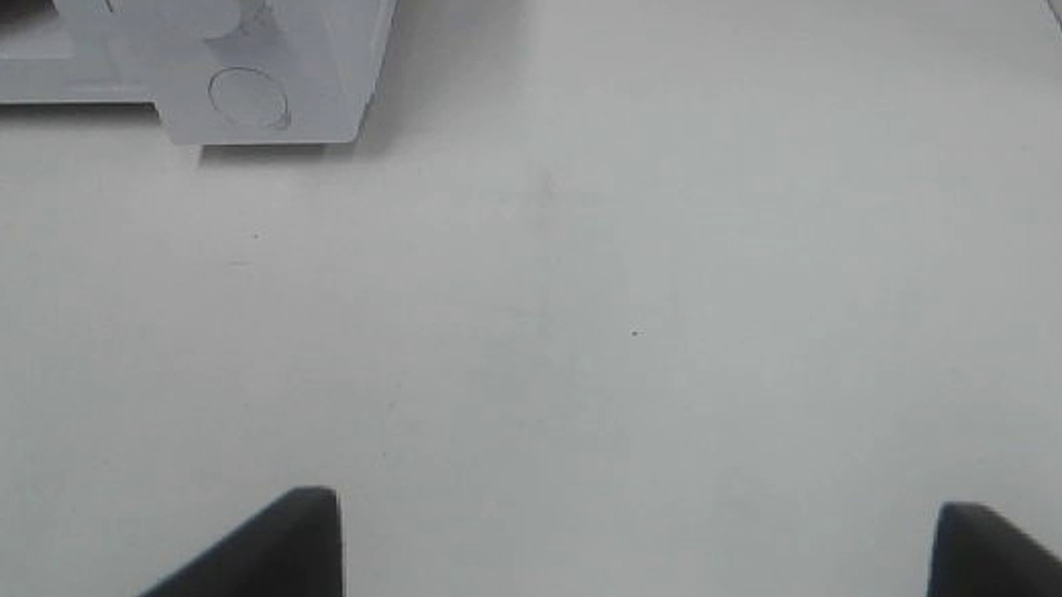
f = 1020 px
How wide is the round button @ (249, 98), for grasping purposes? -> roughly 3.4 centimeters
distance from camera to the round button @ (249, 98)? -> 48.0 centimeters or so.
